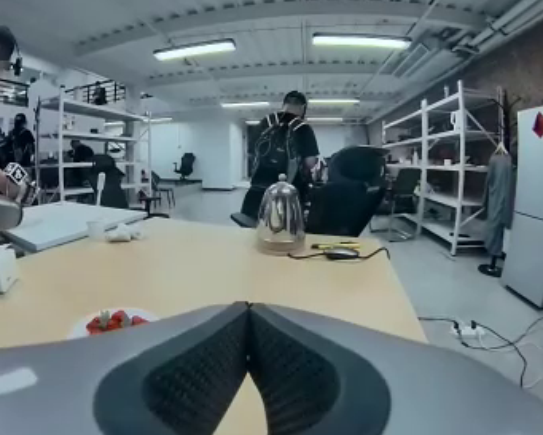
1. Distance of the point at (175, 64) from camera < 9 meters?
Yes.
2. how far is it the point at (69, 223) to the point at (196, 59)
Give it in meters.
About 3.818 meters, straight-line.
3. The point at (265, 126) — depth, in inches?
Around 61.8 inches.
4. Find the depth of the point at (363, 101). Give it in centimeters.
Around 442.9 centimeters.
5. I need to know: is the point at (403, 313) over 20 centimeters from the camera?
Yes.
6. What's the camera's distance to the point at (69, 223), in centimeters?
I'd estimate 84.5 centimeters.
